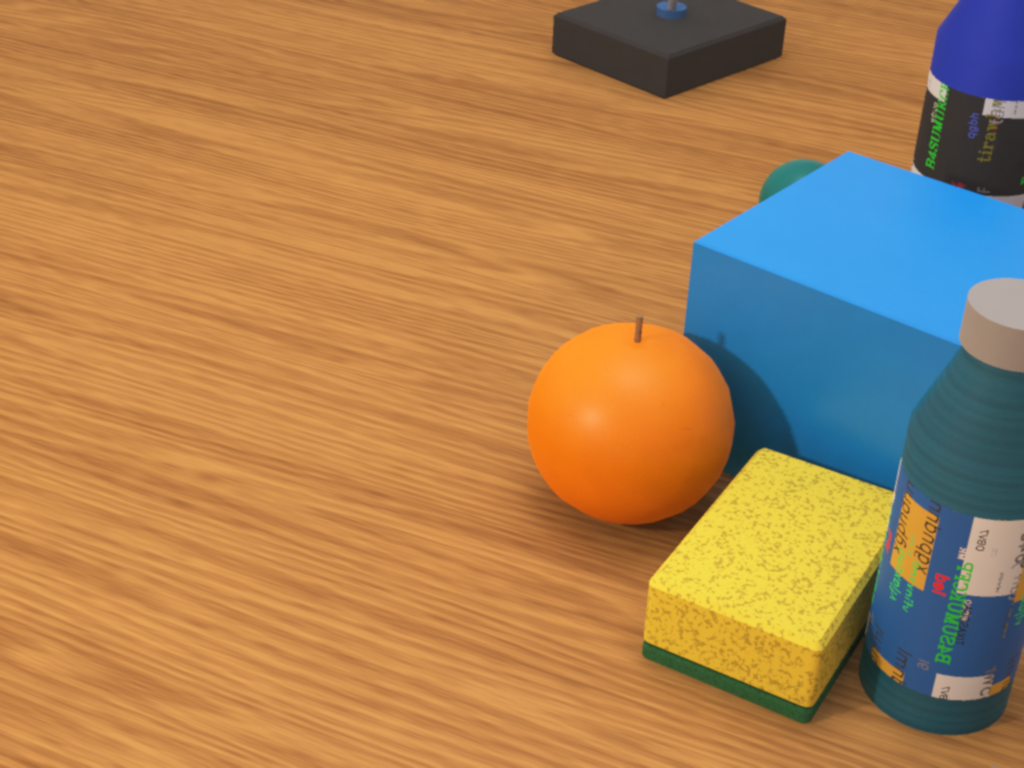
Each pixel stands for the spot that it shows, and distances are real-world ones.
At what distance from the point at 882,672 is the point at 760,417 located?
120 millimetres

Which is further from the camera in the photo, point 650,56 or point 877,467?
point 650,56

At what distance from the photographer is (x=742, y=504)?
1.751ft

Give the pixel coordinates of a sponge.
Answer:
(771, 585)

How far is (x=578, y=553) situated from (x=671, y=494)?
42 mm

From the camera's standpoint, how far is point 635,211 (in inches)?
31.30

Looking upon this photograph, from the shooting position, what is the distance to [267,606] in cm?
53.1

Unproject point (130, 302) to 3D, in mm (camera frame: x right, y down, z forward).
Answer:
(-170, -36, 700)

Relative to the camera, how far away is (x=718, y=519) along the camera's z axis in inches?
20.72

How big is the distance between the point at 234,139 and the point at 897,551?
0.498 metres

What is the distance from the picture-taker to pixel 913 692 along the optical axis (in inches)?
19.16

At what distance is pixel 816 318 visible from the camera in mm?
547

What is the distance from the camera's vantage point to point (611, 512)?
552mm

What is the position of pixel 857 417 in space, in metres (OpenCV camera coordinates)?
(0.121, 0.012, 0.553)

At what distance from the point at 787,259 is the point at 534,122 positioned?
353 mm

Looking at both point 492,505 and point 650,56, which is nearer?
point 492,505

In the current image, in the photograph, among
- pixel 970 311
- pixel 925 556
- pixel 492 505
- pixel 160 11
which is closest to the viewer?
pixel 970 311

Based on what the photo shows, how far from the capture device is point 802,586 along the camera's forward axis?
49.8 cm
